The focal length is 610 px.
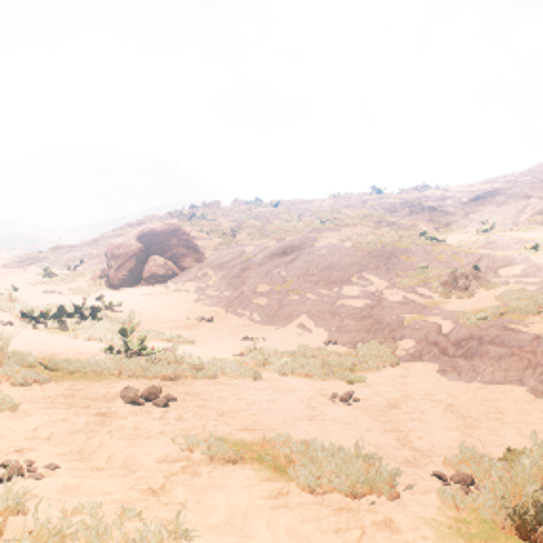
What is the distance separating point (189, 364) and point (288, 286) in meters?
9.44

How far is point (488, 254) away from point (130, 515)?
1660 centimetres

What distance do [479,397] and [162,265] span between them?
1401 centimetres

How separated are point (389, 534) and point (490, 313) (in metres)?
9.96

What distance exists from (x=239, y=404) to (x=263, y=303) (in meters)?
10.6

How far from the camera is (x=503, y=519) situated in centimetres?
424

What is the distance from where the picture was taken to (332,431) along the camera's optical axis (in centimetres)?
666

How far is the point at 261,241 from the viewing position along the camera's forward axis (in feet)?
79.7

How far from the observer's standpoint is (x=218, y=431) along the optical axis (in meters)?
5.72

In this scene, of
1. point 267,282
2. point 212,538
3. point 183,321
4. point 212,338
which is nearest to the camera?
point 212,538

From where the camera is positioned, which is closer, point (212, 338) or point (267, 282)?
point (212, 338)

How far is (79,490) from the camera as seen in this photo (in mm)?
3649

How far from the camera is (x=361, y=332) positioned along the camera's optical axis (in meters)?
14.3

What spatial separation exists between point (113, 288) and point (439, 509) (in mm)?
18349

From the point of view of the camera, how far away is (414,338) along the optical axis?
1314cm

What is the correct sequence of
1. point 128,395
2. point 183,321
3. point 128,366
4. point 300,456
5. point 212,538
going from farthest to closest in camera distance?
point 183,321 > point 128,366 > point 128,395 > point 300,456 > point 212,538

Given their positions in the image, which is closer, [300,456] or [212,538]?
[212,538]

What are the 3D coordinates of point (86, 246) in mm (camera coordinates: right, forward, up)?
(-9200, 29676, 1202)

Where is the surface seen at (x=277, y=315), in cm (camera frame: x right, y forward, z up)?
(11, 1676, -121)

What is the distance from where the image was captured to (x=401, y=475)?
4.87m

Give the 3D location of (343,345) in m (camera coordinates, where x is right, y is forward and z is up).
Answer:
(1.59, 13.81, -1.68)

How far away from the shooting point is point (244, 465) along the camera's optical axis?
15.6 feet

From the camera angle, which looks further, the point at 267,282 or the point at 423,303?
the point at 267,282
